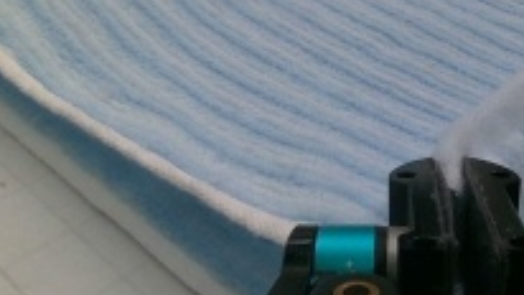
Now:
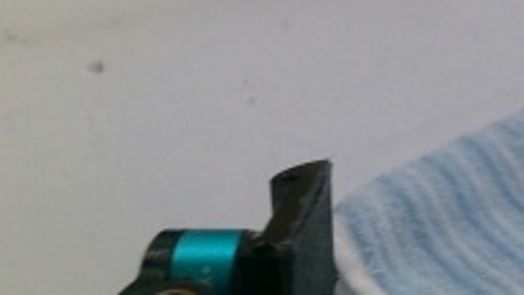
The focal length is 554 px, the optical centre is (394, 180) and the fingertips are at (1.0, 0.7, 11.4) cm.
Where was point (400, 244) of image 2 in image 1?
[48, 50]
